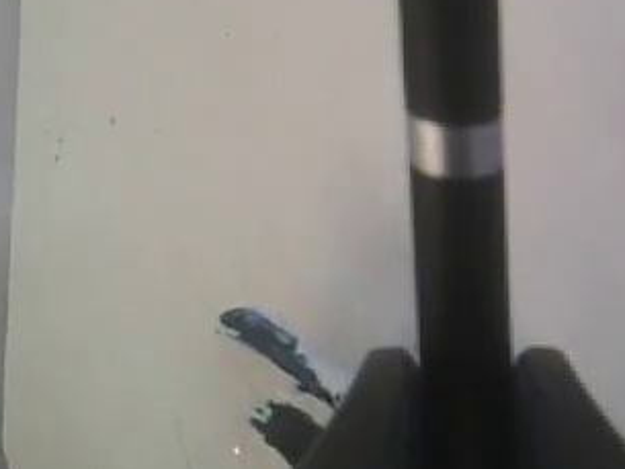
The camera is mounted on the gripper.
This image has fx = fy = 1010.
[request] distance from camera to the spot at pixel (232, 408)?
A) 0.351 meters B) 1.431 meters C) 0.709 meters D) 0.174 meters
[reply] A
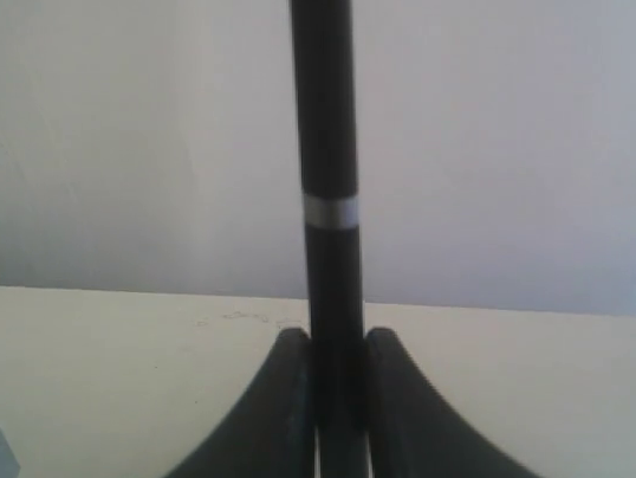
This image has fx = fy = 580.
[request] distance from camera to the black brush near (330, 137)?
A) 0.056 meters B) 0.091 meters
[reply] B
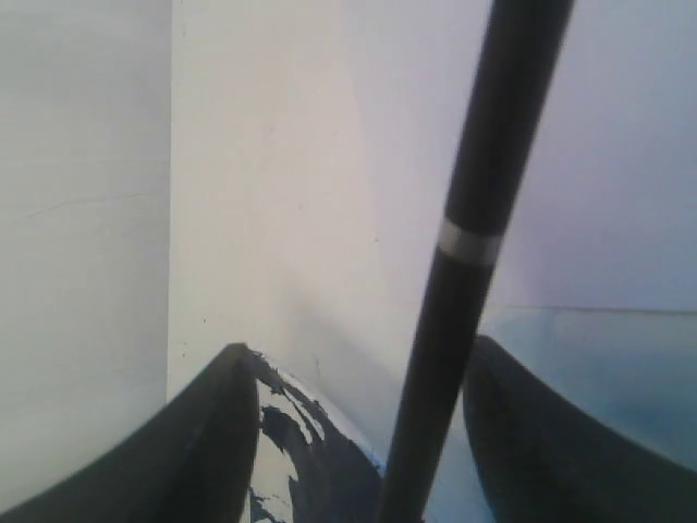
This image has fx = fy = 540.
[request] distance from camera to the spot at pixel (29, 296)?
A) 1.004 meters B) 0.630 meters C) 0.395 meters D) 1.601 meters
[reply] B
